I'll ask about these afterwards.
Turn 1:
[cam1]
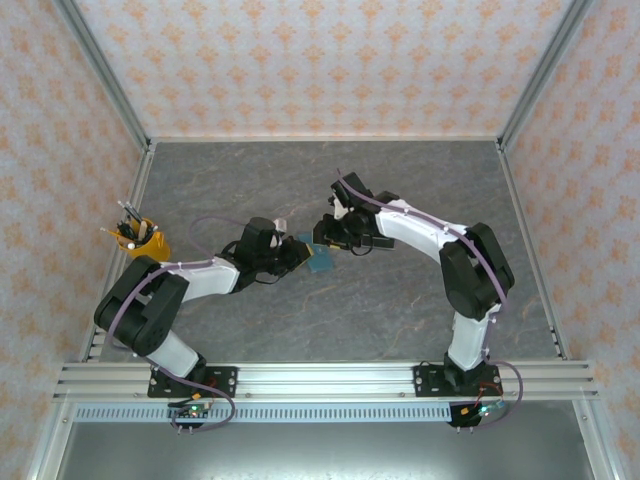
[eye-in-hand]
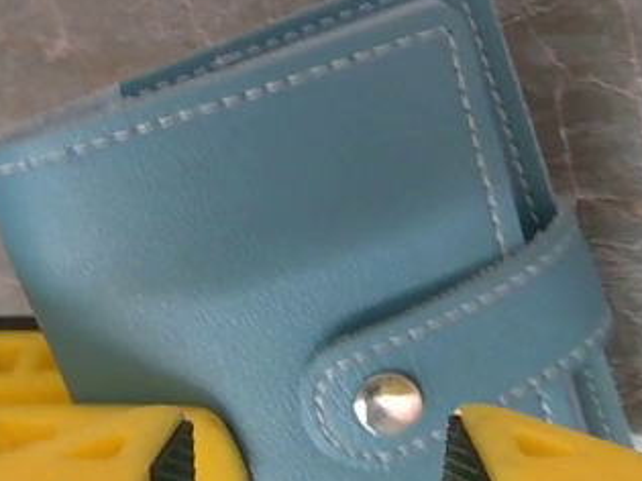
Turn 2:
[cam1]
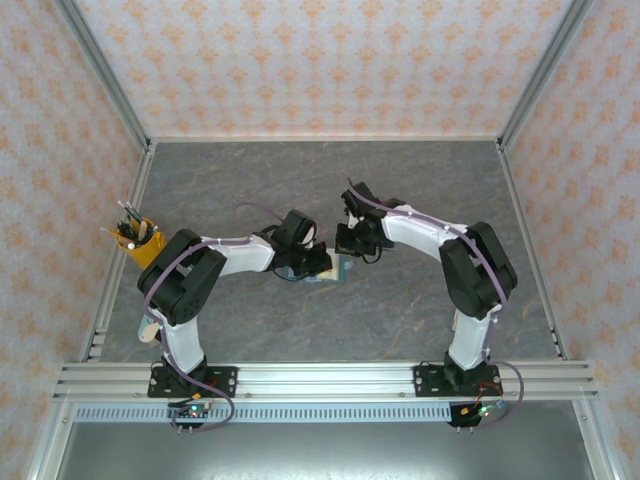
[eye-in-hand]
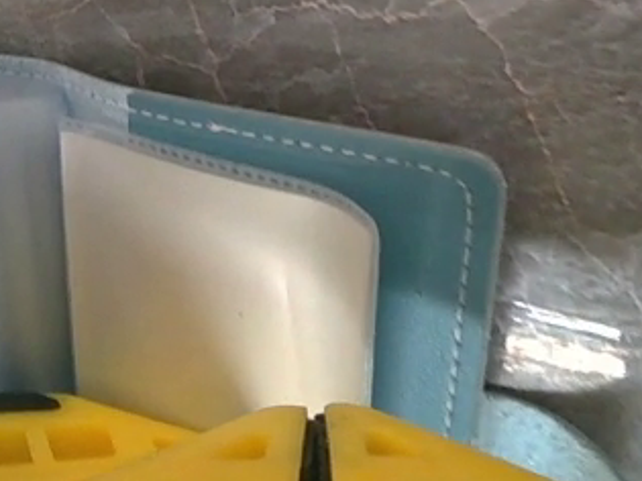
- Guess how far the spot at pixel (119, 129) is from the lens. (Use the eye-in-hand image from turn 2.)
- It's 4.9 inches away.
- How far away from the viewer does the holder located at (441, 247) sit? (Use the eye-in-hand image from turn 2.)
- It's roughly 4.4 inches from the lens.
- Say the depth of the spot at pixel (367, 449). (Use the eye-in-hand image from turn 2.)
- It's 3.2 inches away.
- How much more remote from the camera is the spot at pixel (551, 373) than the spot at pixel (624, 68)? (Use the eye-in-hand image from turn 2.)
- Close to 0.9 inches.
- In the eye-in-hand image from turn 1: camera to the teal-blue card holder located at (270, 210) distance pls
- Roughly 4.3 inches from the viewpoint.
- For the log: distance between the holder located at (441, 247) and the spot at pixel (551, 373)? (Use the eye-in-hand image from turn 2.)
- Around 1.1 inches, point to point.
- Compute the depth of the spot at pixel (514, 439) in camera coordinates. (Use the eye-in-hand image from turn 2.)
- I'd estimate 5.0 inches.
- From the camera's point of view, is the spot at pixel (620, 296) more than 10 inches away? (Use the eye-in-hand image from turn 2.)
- no
